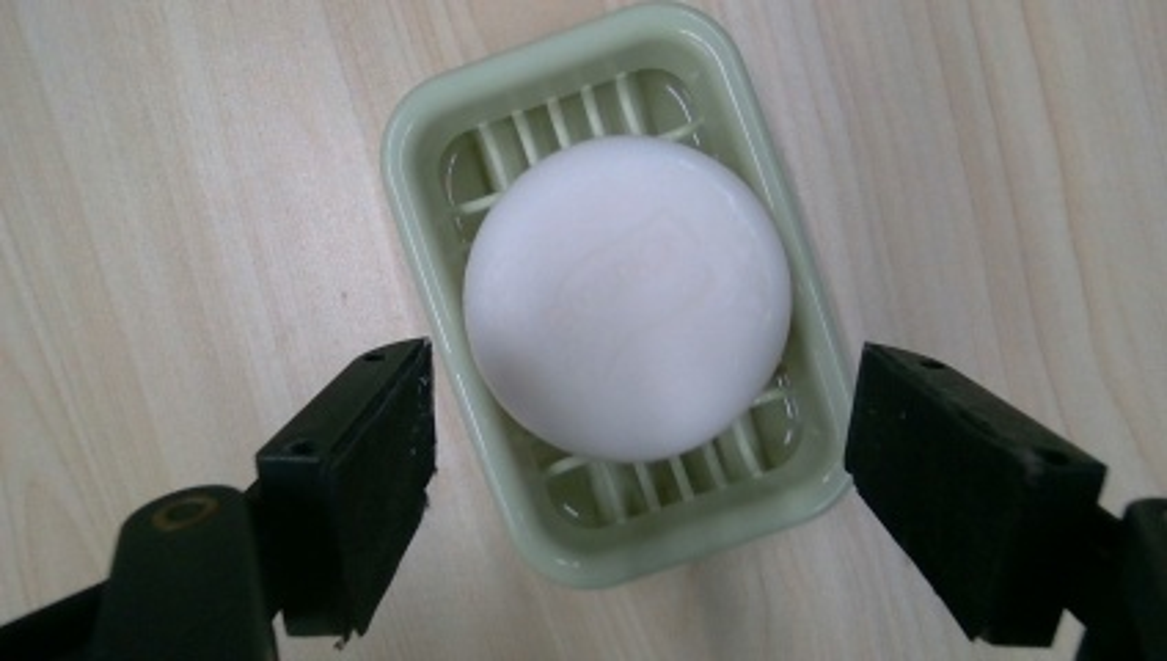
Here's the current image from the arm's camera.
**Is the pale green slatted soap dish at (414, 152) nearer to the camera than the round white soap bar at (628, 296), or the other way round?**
the round white soap bar

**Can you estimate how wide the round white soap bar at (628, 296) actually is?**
approx. 62 mm

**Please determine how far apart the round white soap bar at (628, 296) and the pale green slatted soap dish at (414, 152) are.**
approx. 61 mm

